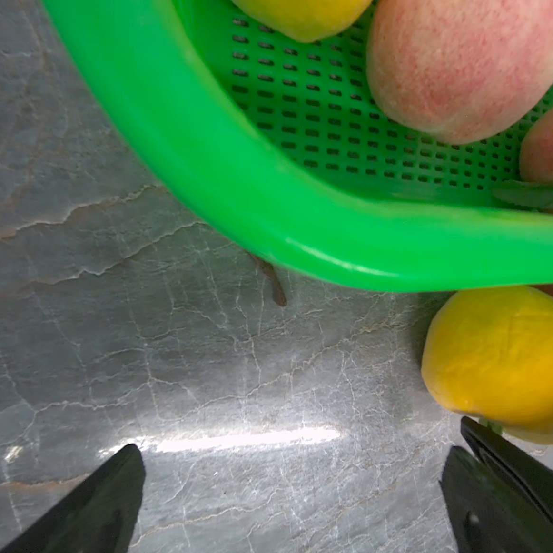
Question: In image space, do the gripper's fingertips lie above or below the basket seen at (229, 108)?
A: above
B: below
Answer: B: below

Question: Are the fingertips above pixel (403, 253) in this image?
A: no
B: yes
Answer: A: no

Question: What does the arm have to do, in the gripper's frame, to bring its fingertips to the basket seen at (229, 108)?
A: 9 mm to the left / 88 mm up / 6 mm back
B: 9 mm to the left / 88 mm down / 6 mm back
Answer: A: 9 mm to the left / 88 mm up / 6 mm back

